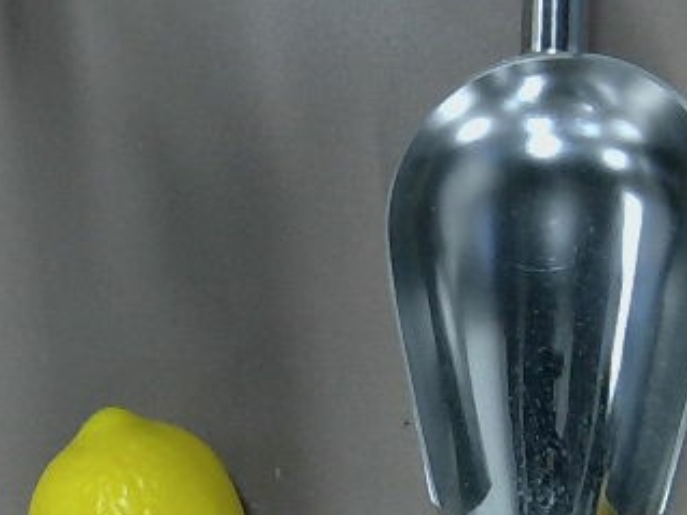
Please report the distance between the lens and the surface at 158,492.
10.9 in.

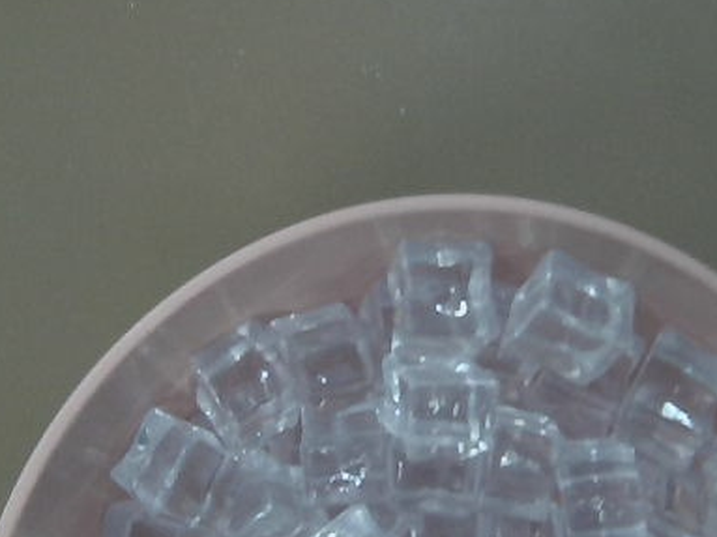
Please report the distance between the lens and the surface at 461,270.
8.2 in.

